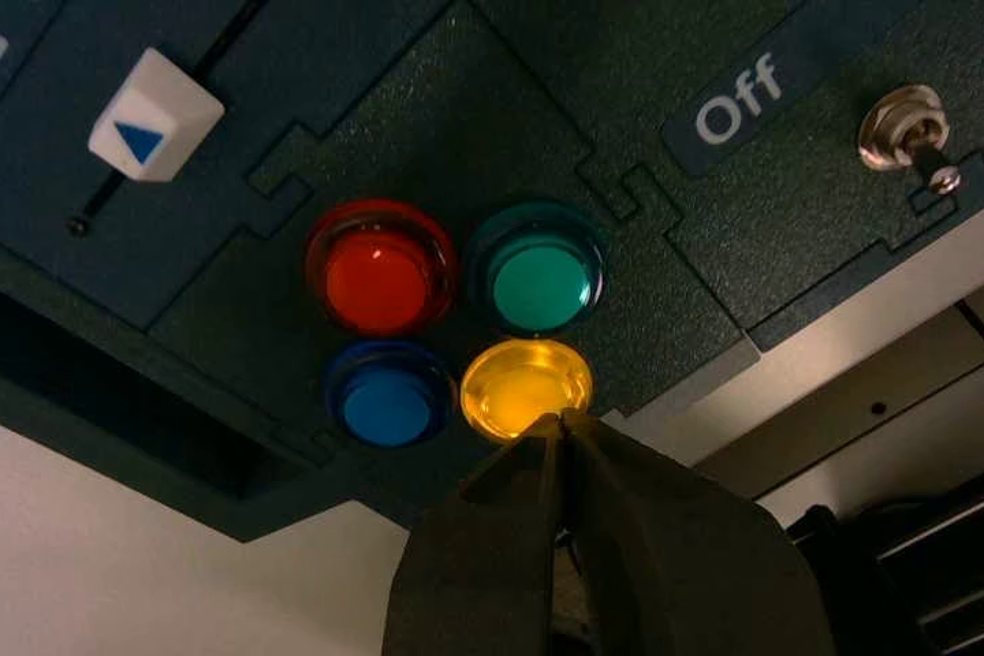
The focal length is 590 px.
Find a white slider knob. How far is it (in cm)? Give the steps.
Location: (156, 114)
Edge pixels: (118, 170), (189, 76)
Apparent size = √((189 − 118)² + (170 − 76)²) = 118 px
Physical size ≈ 2.0 cm
Distance = focal length × physical size ÷ apparent size = 590 × 2.0 ÷ 118 = 10.0 cm
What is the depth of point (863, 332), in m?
0.257
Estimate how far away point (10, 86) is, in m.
0.103
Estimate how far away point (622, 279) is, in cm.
13.5
